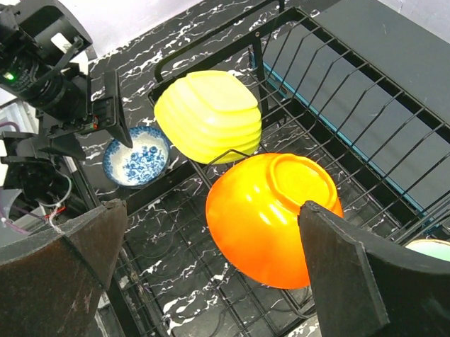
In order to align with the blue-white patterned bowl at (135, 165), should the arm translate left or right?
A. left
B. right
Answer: A
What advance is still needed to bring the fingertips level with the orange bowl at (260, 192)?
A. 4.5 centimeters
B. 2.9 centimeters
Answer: A
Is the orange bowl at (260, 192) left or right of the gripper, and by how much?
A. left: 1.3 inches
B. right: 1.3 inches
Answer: B
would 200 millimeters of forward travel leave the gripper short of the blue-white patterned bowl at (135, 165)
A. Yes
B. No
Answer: A
